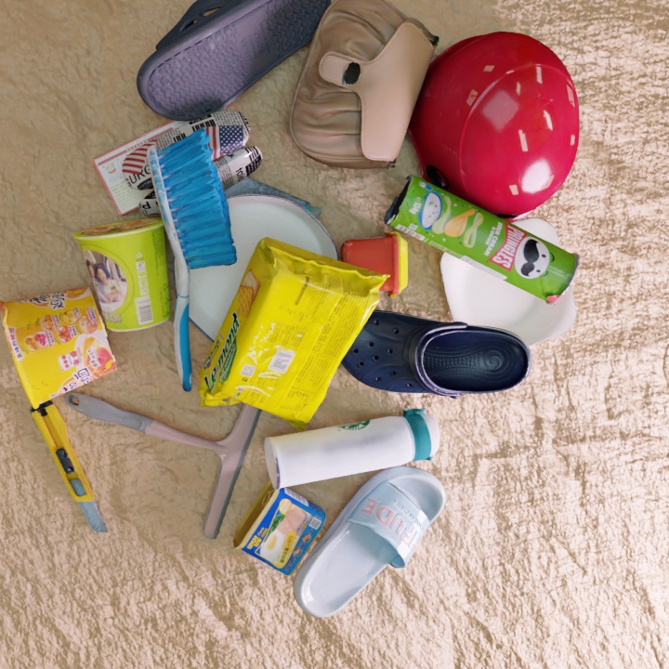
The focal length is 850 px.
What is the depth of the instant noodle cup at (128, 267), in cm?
104.0
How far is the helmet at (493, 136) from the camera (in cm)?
104.2
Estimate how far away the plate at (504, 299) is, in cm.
111.8
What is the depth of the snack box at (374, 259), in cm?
107.2
